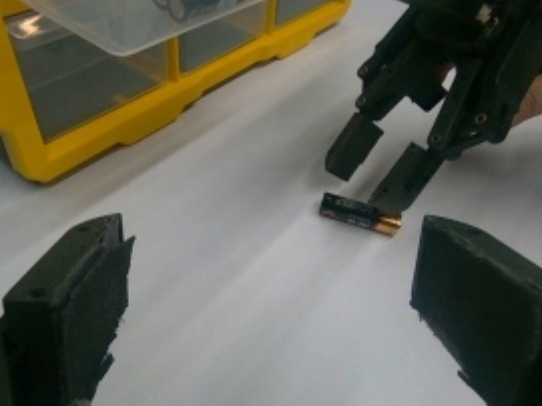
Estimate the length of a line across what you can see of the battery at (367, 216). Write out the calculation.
Real size ≈ 5.0 cm
Opposite edges: (321, 202), (399, 226)
Apparent size = √((399 − 321)² + (226 − 202)²) = 82 px
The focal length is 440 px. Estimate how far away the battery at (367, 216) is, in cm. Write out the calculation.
Distance from the camera = focal length × real size ÷ apparent size = 440 × 5.0 ÷ 82 = 26.8 cm
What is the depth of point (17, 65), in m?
0.224
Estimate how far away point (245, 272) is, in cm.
24.7
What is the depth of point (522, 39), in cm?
19.9
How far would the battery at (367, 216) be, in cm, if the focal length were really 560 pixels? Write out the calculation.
Distance from the camera = focal length × real size ÷ apparent size = 560 × 5.0 ÷ 82 = 34.1 cm
